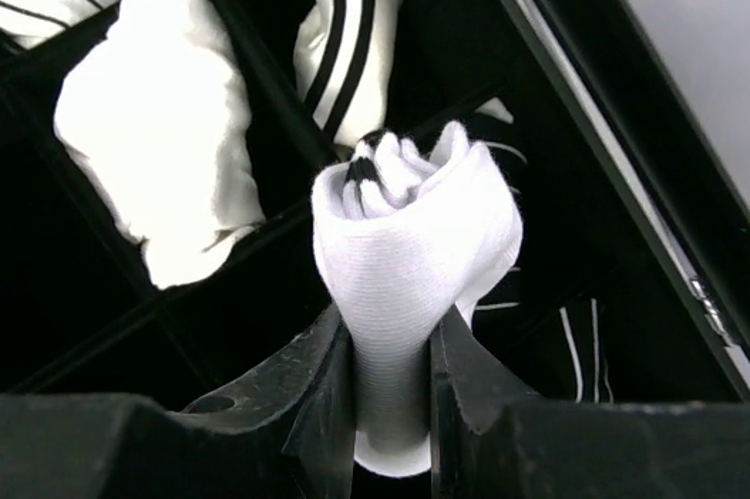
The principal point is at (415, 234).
so where's the white sock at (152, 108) relative to the camera? x, y, z please, in centimeters, axes x right, y up, z backward. -> -8.8, 4.2, -18.7
